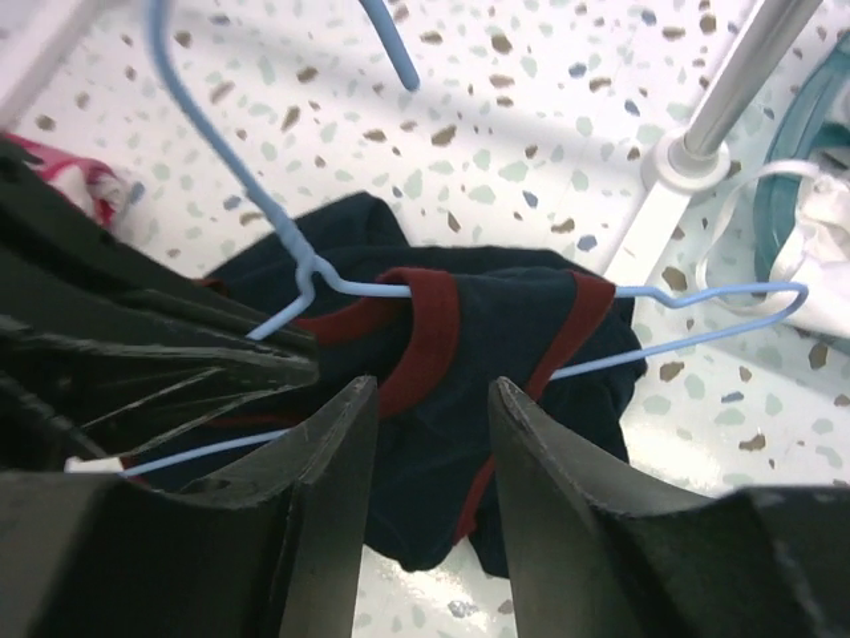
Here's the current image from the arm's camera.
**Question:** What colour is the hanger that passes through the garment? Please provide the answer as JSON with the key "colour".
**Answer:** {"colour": "light blue"}

**Question:** How far does the rack pole at [724, 106] sit to either side of the jaws?
**Answer:** About 18.1cm to the right, I think.

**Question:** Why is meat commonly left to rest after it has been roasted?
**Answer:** Resting allows the juices to redistribute through the meat, so that fewer are lost when it is carved.

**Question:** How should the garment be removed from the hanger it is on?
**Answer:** Hold the hanger steady and gently slide the fabric off its end without pulling hard enough to stretch it or bend the hanger.

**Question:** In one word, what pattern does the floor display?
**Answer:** Speckled

